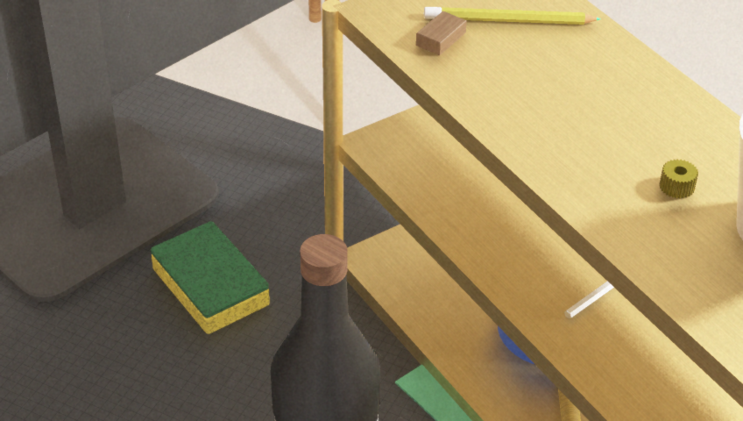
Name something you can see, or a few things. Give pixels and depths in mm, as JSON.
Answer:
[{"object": "sponge", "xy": [210, 276], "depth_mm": 1265}, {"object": "pencil", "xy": [513, 15], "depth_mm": 1096}]

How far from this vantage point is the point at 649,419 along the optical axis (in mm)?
991

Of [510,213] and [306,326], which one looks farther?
[510,213]

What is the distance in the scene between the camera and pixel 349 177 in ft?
4.610

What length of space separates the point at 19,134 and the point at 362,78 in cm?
179.0

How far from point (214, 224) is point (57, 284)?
152 mm

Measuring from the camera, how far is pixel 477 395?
3.876ft

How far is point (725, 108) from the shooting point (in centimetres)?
102.7

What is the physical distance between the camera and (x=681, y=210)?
3.108 ft

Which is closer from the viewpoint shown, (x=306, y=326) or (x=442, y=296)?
(x=306, y=326)

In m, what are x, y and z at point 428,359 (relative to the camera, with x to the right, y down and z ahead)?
(0.049, 0.127, 1.210)

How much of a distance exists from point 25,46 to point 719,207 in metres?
0.603

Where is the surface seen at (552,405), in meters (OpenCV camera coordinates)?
(0.150, 0.161, 1.174)

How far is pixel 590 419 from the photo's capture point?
1010 mm

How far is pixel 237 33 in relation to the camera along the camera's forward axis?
3.118m

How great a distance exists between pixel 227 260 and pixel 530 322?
13.26 inches

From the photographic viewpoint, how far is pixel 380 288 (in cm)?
127.0
